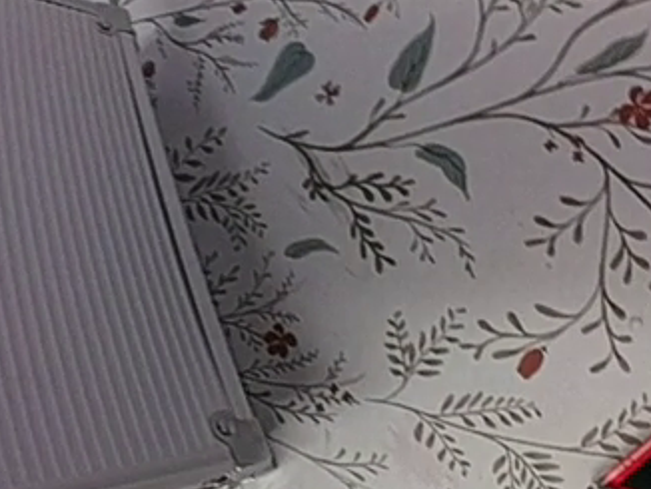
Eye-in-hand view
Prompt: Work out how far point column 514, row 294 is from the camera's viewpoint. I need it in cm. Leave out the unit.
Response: 22.4

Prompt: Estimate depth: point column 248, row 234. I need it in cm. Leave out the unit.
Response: 28.7

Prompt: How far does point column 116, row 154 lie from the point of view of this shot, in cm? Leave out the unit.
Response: 24.4

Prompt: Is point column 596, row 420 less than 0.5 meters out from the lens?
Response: Yes.

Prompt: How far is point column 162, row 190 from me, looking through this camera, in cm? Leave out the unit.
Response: 24.9

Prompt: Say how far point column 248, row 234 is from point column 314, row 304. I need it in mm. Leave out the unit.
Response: 45

